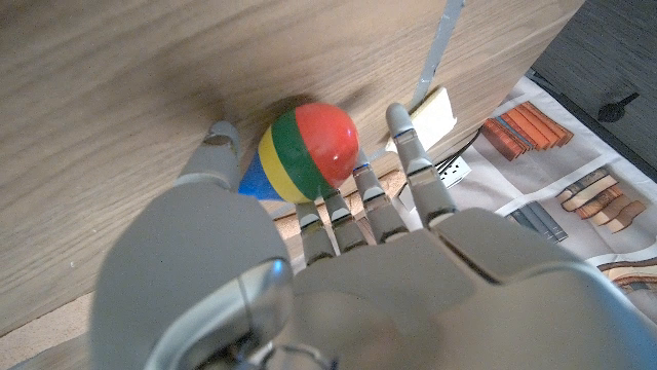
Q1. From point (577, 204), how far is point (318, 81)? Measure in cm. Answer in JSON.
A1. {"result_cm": 57.3}

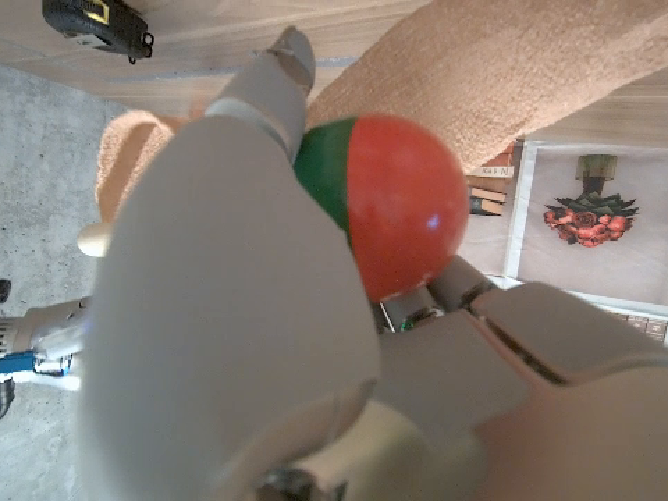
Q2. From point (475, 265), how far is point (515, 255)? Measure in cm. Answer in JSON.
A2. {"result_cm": 5.7}

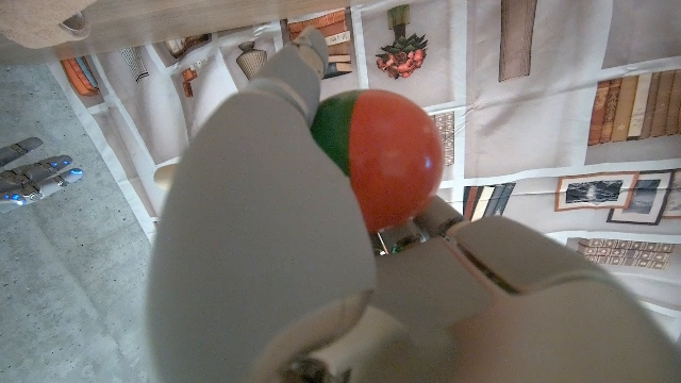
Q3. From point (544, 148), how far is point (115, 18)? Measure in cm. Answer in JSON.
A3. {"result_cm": 78.6}

